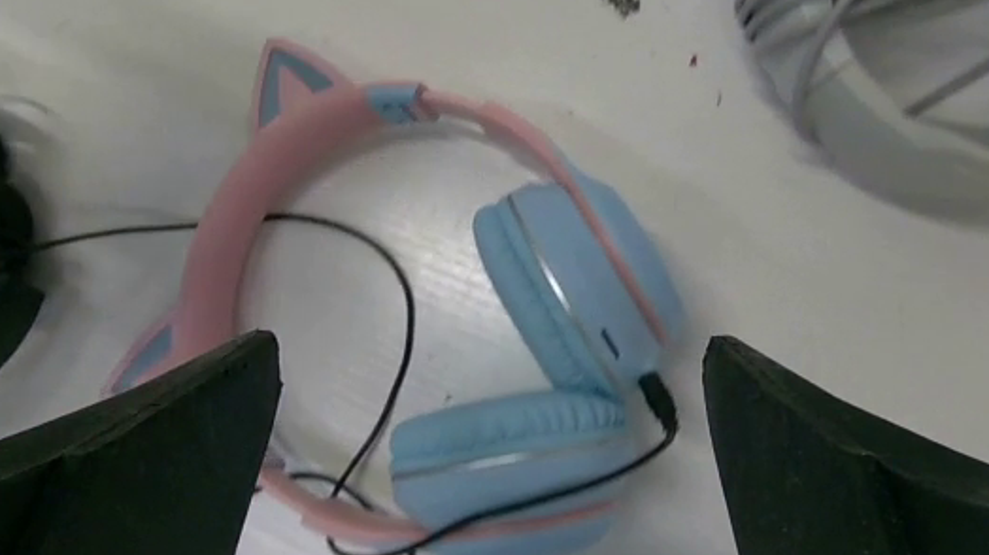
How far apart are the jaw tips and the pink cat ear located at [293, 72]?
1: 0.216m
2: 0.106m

1: 0.216m

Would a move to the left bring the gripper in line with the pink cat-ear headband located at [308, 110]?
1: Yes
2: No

1: Yes

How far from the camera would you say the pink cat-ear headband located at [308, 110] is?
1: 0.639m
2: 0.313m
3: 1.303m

2: 0.313m

